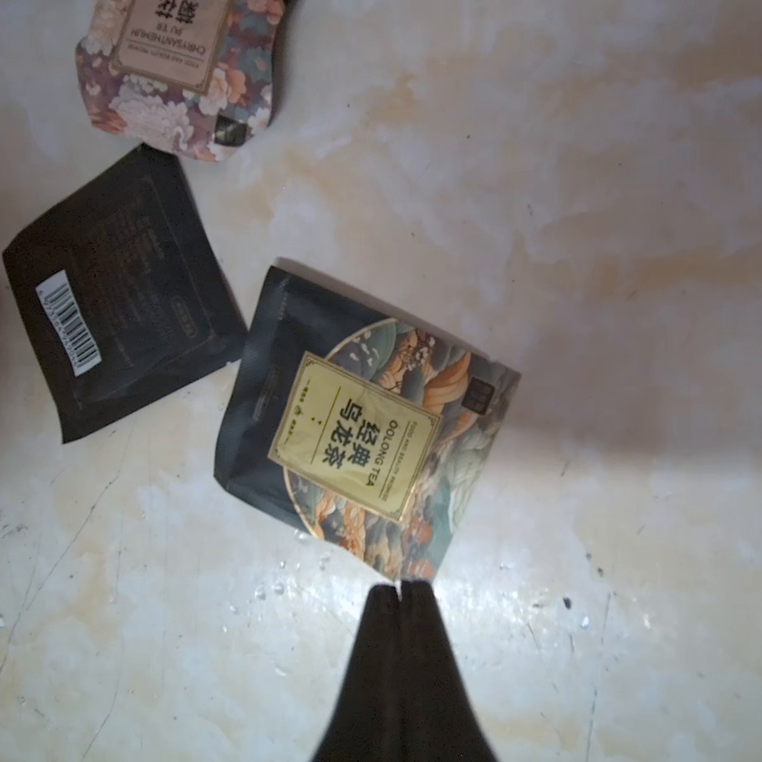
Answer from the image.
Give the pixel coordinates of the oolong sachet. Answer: <362, 423>
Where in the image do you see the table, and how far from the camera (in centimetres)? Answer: <707, 263>, 12.2 centimetres
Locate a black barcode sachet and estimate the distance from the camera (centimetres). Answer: <117, 317>, 16.4 centimetres
